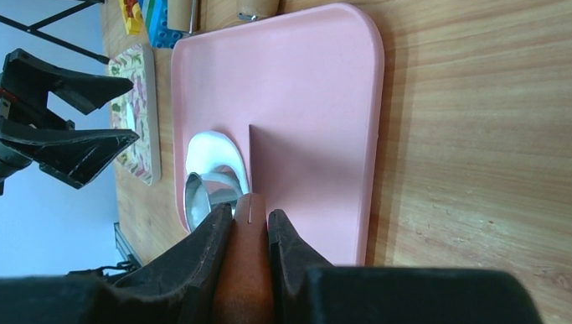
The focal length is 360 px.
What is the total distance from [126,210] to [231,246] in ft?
2.663

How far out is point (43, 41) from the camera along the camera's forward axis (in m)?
0.838

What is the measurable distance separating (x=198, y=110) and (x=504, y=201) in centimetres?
30.8

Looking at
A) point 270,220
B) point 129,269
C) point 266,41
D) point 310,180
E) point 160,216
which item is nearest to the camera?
point 270,220

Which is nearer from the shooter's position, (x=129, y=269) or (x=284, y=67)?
(x=284, y=67)

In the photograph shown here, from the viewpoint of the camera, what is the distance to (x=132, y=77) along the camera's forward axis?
0.622m

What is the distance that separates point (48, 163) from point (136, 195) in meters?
0.391

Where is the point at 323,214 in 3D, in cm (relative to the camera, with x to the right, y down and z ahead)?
(2.4, 3.4, 23.4)

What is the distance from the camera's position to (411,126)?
0.584 ft

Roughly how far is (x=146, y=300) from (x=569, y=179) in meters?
0.144

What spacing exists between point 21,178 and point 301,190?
0.896m

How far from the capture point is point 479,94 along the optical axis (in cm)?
15.1

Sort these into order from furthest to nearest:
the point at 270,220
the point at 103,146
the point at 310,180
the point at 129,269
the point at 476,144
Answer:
the point at 129,269 > the point at 103,146 > the point at 310,180 > the point at 476,144 > the point at 270,220

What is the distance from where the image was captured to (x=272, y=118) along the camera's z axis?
27.3 centimetres

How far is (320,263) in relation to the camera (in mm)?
87

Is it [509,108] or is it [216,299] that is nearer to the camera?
[216,299]

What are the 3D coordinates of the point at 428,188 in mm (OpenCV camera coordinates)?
(67, 13, 174)

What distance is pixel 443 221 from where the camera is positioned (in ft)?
0.554

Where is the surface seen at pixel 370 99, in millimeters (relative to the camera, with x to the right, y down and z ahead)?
(44, -33, 193)

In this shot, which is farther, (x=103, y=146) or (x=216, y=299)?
(x=103, y=146)

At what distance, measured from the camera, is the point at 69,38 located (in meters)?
0.863

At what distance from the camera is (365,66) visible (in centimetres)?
19.3

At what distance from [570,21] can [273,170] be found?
0.633 ft
